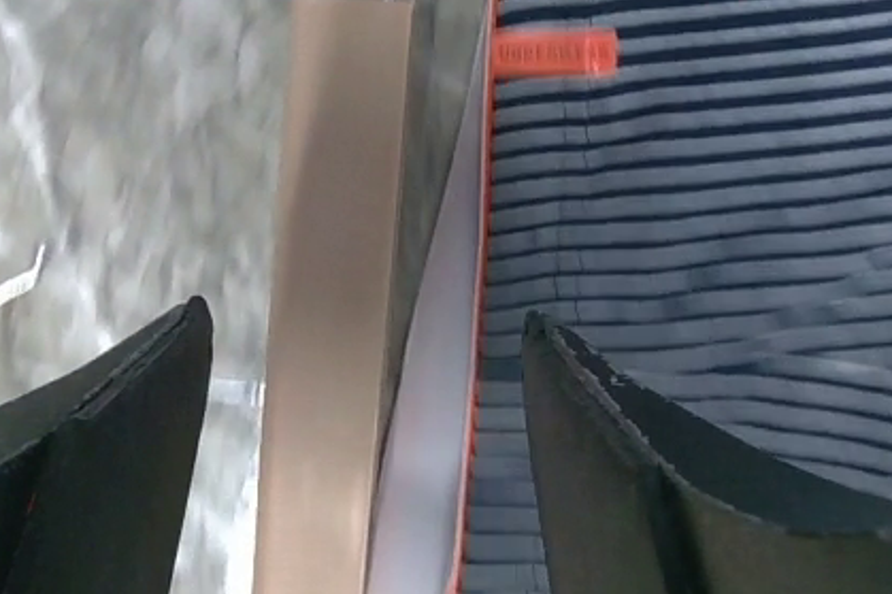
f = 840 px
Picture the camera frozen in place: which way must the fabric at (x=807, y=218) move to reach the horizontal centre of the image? Left
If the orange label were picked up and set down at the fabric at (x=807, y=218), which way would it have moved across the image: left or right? Right
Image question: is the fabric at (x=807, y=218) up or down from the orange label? Down
